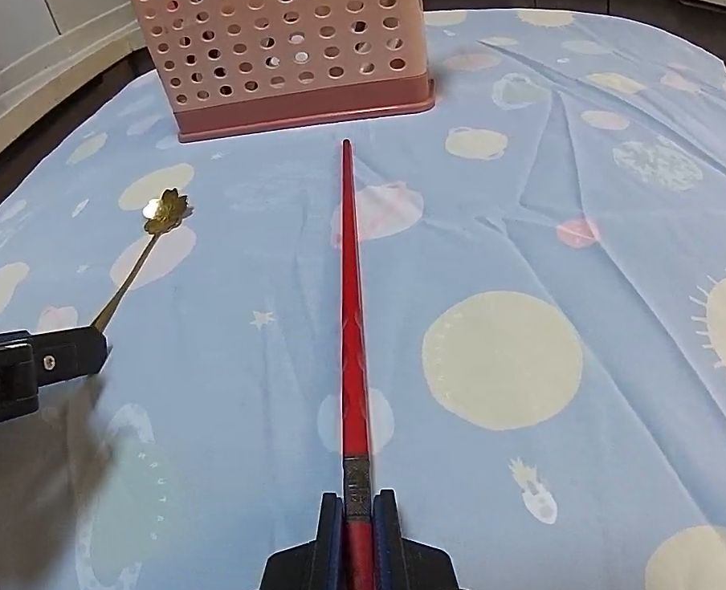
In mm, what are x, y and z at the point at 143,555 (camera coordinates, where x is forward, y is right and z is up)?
(120, -65, -73)

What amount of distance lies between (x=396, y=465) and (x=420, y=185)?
0.469 ft

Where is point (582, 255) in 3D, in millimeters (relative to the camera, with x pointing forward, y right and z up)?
(180, 84, 18)

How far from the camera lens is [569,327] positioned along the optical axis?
6.13 inches

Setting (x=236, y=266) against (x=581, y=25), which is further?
(x=581, y=25)

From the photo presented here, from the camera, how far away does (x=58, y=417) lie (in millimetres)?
167

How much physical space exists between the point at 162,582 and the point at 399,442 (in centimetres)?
7.9

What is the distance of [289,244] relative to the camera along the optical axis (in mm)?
214

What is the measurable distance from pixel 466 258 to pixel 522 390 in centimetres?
6.3

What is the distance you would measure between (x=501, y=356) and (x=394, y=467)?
50 mm

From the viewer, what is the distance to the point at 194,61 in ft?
0.99

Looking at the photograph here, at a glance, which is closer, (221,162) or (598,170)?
(598,170)

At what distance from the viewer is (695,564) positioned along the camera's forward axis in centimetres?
9.2

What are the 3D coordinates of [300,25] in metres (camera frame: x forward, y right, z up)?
(0.271, -0.036, 0.166)

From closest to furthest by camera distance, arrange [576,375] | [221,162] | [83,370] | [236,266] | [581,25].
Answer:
[576,375]
[83,370]
[236,266]
[221,162]
[581,25]

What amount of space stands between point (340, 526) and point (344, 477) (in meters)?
0.02

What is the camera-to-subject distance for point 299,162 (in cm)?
27.2

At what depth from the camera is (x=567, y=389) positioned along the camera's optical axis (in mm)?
139

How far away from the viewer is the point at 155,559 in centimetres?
11.9

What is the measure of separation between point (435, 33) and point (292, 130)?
229 millimetres

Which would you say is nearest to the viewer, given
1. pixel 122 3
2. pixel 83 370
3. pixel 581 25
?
pixel 83 370

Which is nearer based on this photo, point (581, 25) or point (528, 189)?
point (528, 189)

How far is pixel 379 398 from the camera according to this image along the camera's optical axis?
148 millimetres
